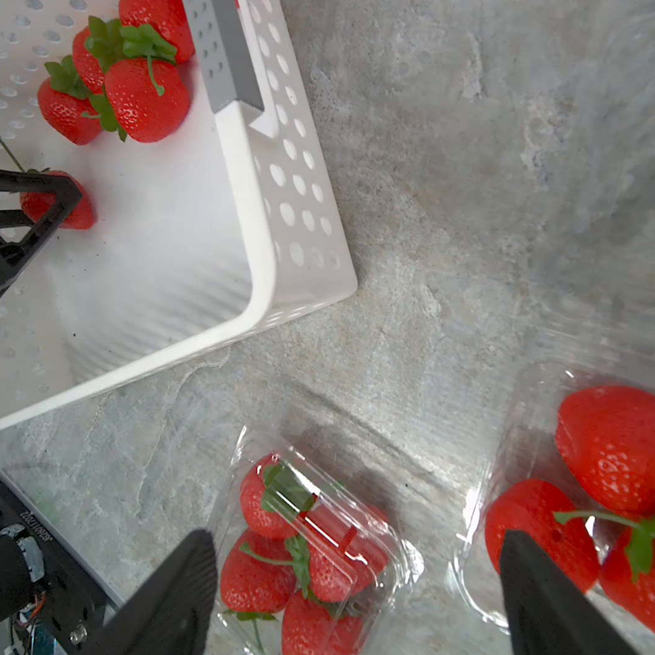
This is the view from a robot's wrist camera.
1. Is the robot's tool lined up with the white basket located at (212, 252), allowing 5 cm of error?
no
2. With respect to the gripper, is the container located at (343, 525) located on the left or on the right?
left
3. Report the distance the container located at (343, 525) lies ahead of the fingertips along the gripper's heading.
about 6.2 cm
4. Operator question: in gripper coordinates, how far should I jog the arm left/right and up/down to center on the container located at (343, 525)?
1.0 cm to the left; 6.9 cm down
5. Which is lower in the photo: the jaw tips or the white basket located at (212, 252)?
the jaw tips
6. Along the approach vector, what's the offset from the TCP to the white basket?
about 17.8 cm
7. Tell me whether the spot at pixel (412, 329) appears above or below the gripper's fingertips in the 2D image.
above
